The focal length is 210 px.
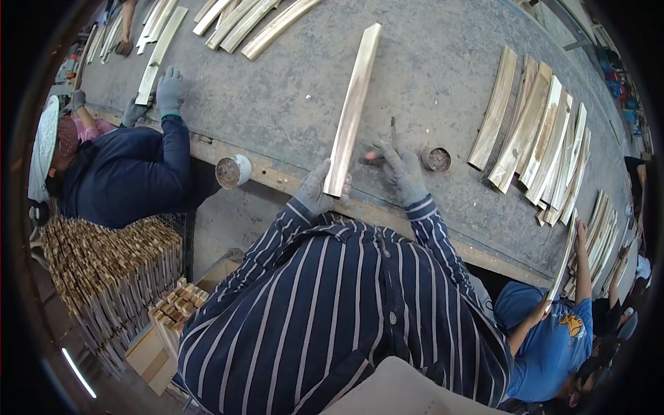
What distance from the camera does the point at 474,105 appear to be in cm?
39.6

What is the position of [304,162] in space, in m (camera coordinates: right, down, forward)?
(-0.070, -0.106, 0.481)

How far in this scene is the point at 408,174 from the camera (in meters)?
0.35

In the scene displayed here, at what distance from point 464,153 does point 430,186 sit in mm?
127

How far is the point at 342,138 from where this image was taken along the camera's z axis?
39.0 centimetres

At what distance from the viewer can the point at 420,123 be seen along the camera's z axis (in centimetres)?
43.5

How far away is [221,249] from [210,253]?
140 millimetres

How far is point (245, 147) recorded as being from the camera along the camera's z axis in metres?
0.48

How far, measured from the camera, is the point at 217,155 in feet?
1.65

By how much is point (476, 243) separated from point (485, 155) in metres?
0.23

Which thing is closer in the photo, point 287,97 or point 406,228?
point 287,97

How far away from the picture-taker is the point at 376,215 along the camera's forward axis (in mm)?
499

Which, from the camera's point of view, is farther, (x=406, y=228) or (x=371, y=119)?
(x=406, y=228)

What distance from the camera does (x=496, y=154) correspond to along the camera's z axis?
0.42m

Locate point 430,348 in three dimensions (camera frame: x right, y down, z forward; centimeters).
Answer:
(9.1, 13.3, 15.4)

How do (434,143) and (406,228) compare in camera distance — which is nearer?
(434,143)

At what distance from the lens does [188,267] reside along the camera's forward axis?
155.7 cm

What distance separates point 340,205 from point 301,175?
11.7cm

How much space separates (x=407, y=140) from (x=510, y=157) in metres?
0.28

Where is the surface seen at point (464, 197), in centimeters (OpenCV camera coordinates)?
(32.5, -2.9, 46.0)

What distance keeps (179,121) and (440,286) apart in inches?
25.30
